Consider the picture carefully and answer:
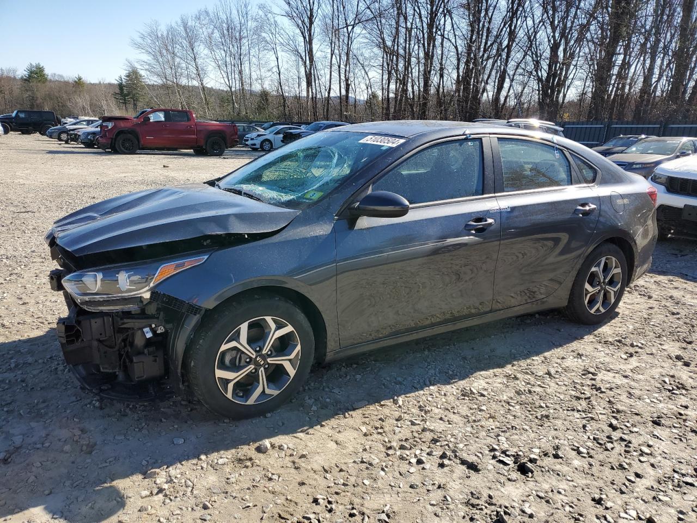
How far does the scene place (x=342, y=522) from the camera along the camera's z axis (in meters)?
2.19

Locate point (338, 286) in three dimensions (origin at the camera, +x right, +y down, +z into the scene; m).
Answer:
(-0.06, 0.15, 2.98)

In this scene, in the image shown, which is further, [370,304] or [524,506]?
[370,304]

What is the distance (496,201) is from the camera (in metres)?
3.60

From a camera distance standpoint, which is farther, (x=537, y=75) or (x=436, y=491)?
(x=537, y=75)

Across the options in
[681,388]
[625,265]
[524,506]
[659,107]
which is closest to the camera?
[524,506]

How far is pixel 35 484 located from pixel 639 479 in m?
2.97

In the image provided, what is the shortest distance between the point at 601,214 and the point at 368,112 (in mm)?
37823

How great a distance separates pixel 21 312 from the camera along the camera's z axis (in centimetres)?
431

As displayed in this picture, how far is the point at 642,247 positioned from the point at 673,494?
2597mm

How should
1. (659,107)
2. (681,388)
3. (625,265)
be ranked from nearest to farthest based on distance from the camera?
(681,388) → (625,265) → (659,107)

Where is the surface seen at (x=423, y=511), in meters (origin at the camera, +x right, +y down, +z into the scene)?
(0.34, 1.14, 2.27)

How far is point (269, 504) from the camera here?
2.29 metres

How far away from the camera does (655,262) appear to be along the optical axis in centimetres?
661

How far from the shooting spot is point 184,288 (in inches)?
101

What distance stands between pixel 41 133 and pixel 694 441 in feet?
148

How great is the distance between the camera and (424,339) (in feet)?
13.3

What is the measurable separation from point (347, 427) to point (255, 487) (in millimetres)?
682

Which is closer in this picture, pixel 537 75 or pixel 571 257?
pixel 571 257

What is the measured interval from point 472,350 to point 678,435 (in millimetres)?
1413

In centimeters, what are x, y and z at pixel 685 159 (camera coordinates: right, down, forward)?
(544, -165, 802)

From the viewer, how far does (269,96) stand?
160ft

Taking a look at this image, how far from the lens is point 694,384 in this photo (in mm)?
3488
